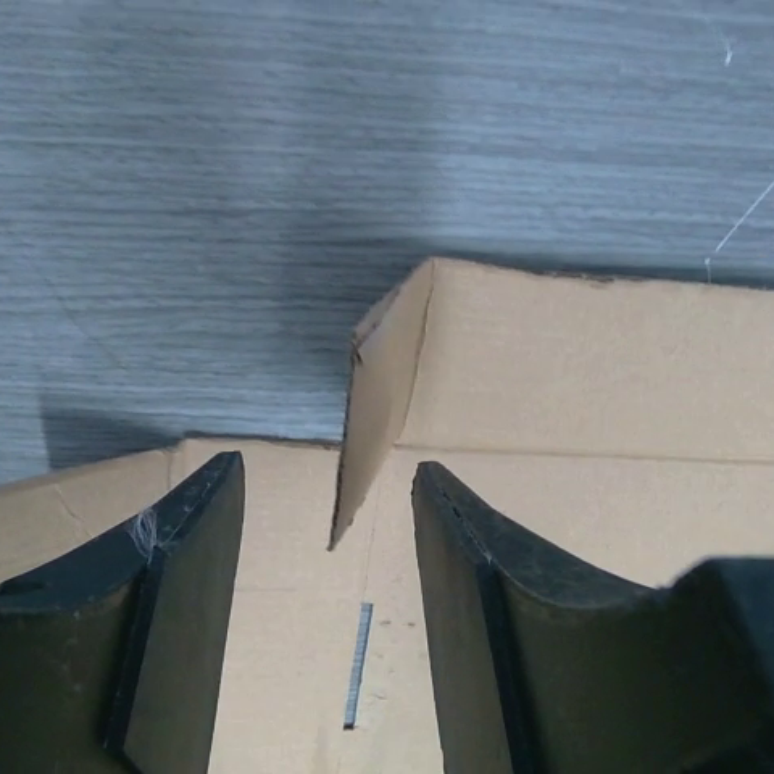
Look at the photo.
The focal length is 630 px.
Operator: How far do the fingertips need to slide left or right to match up with the box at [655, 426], in millimeters? Format: JSON Count right as positive.
Robot: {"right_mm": 106}
Operator: Along the gripper's pointing direction, would the box lie beyond a 79 mm advance? Format: JSON
Robot: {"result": false}
